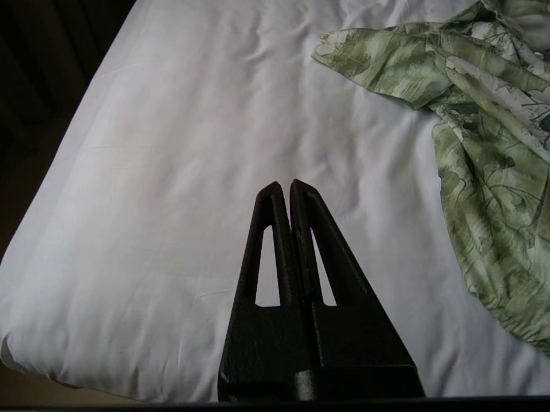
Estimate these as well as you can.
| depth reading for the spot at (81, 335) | 297 millimetres |
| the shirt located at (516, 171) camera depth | 355 millimetres |
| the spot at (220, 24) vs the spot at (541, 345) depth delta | 289 millimetres |
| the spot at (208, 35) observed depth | 569 millimetres |
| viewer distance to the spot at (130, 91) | 465 millimetres |
